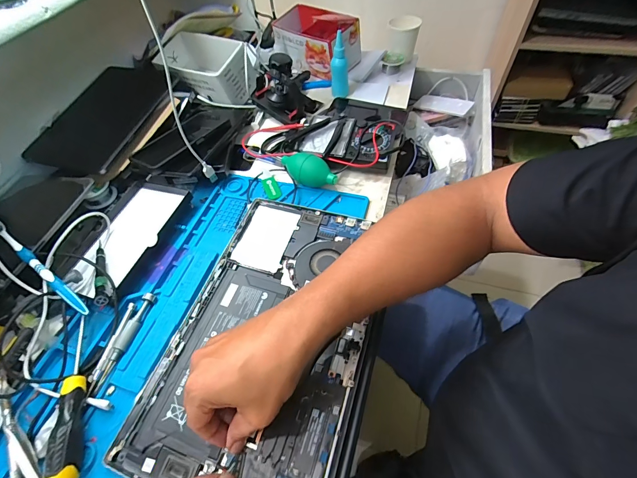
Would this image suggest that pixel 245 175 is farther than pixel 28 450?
Yes

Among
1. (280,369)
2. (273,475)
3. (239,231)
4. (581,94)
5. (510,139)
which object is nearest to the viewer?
(280,369)

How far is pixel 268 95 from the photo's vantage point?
24.00 inches

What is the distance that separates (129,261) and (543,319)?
0.48m

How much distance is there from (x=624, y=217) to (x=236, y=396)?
12.25 inches

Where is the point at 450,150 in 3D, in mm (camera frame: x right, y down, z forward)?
(255, -173, 636)

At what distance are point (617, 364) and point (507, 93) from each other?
1.11 m

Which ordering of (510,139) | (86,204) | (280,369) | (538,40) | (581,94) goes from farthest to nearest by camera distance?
(510,139) > (581,94) > (538,40) > (86,204) > (280,369)

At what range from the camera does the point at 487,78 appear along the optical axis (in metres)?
0.69

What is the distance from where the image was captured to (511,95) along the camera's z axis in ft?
3.50

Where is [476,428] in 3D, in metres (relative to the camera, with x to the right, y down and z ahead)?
(0.147, 0.177, 0.318)

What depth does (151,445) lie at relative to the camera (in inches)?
12.61

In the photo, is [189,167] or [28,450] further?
[189,167]

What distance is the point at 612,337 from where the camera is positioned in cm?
21.2

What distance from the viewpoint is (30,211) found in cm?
49.3

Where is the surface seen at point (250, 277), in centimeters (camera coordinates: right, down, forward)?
(-9.0, 4.9, 42.1)

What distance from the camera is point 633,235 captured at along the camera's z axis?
9.04 inches

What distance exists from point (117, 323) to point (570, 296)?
47.2 centimetres

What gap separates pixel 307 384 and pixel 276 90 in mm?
517

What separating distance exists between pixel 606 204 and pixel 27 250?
0.59 metres

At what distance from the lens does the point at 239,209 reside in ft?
1.68

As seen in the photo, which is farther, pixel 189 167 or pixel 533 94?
pixel 533 94

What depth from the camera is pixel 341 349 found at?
366 mm
